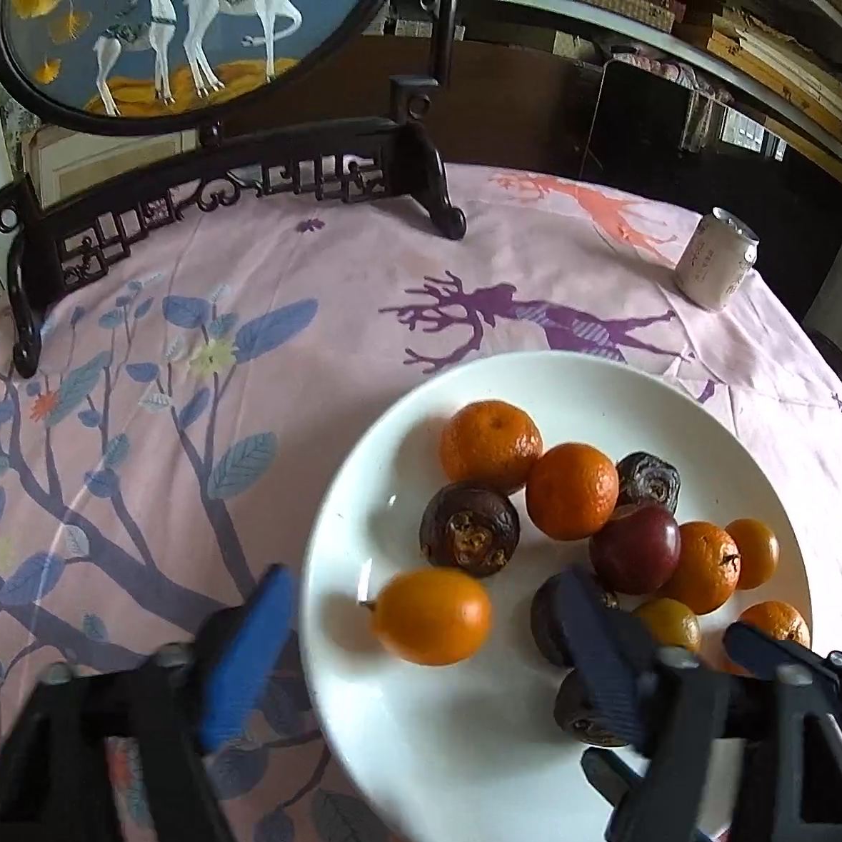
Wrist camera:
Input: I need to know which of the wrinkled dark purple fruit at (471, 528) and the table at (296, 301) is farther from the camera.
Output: the table
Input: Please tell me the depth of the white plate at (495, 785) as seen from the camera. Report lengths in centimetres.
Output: approx. 13.1 cm
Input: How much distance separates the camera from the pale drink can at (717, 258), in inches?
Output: approx. 11.7 in
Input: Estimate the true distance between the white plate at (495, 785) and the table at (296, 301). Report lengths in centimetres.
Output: approx. 29.0 cm
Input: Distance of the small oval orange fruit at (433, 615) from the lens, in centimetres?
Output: approx. 13.8 cm
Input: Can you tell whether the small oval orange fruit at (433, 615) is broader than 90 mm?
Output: no
